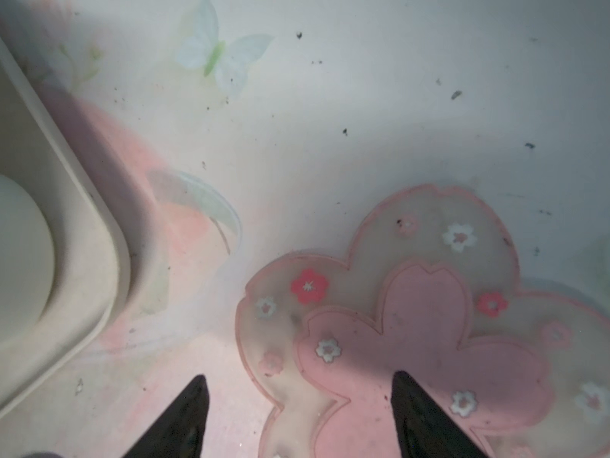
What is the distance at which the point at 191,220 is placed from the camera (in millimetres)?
124

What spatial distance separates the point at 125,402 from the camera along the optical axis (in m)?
0.12

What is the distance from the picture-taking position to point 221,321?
12.2 cm

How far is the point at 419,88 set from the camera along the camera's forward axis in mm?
118

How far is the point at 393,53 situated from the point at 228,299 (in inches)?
5.11

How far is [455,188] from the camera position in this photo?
0.11 metres

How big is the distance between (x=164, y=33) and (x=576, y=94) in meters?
0.19

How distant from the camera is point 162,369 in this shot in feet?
0.41

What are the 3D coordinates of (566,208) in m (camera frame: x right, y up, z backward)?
(0.106, 0.008, -0.110)

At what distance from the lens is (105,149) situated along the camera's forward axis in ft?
0.42

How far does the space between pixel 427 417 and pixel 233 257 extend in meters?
0.09

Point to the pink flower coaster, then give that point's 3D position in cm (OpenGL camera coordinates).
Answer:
[420, 317], at (5.0, -3.6, -11.3)

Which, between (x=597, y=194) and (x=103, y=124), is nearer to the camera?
(x=597, y=194)

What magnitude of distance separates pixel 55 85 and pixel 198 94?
0.266ft

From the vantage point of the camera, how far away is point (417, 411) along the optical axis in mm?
74

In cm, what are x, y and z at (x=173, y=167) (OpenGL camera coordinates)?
(-6.6, 2.8, -12.6)
